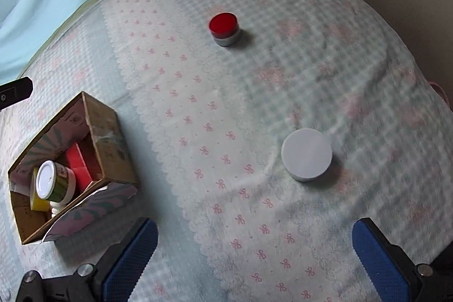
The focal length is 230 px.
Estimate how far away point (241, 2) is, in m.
0.40
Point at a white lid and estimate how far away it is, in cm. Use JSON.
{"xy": [306, 149], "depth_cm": 30.3}
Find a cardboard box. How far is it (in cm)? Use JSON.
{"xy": [80, 115], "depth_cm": 33.3}
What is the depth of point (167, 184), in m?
0.36
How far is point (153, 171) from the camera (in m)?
0.37
